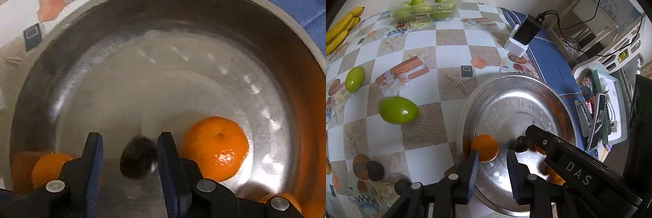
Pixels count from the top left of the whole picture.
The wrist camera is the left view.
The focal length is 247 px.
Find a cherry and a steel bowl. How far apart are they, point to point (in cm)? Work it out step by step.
Cherry: pixel (138, 157), depth ≈ 16.8 cm
Steel bowl: pixel (269, 9), depth ≈ 13.7 cm
Gap in the image plane ≈ 13.1 cm
Depth gap = 16.8 − 13.7 = 3.1 cm
Straight-line distance = √(gap in the image plane² + depth gap²) = √(13.1² + 3.1²) = 13.5 cm
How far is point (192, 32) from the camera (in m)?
0.177
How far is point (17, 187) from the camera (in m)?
0.154
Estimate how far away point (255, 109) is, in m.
0.153
